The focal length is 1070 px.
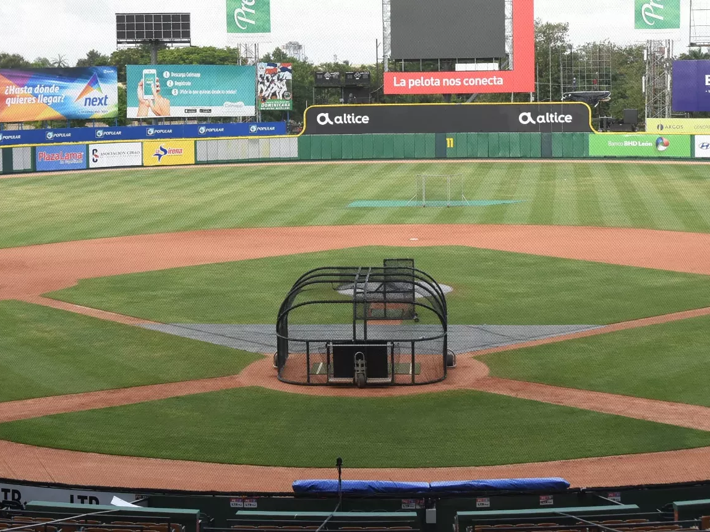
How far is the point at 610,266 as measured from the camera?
3527 centimetres

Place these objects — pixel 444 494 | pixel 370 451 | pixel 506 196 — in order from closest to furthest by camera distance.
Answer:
1. pixel 444 494
2. pixel 370 451
3. pixel 506 196

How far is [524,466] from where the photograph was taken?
701 inches

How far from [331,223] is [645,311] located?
66.2 feet

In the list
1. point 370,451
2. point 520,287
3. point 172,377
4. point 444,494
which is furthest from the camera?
point 520,287

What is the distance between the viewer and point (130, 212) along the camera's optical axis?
5134cm

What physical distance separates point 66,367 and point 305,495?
11394 millimetres

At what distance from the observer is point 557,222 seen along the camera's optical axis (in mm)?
45305

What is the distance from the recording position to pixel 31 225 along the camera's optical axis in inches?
1876

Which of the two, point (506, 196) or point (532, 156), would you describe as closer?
point (506, 196)

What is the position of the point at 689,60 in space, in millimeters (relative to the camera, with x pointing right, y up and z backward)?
(23717, 14571, -75075)

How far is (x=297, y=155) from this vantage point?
7430 centimetres

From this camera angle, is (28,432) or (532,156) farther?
(532,156)

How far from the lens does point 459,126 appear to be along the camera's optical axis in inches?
2807

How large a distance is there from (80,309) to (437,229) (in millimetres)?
18253

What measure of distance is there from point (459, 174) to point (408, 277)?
37.0 m

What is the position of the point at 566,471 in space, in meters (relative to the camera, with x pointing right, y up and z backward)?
(3.50, -3.40, -17.53)

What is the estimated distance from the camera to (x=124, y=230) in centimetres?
4597

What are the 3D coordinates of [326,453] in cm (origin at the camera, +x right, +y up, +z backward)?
(-49, -327, -1860)

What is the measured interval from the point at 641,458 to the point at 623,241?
23203mm

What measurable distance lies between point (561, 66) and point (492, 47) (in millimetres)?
10032

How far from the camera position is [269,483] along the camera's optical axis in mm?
17414
